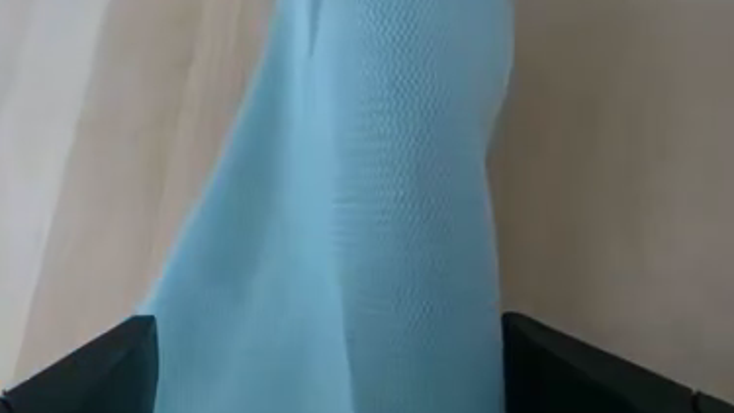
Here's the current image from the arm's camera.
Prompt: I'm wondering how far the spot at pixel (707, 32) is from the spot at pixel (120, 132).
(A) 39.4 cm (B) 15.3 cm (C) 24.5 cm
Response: (B)

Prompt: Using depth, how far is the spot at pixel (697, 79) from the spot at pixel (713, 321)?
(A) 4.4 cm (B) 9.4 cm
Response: (A)

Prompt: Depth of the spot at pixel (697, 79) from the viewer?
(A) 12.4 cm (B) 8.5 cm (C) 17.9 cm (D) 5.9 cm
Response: (A)

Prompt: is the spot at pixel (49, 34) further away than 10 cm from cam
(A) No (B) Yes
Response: (B)

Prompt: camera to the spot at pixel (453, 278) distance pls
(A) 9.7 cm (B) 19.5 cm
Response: (A)

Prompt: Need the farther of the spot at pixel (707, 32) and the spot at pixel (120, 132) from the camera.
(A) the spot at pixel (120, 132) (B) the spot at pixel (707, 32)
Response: (A)

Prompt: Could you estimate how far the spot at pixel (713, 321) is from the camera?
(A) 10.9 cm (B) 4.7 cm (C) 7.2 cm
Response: (A)

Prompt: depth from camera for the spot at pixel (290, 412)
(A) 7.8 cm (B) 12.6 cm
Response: (B)

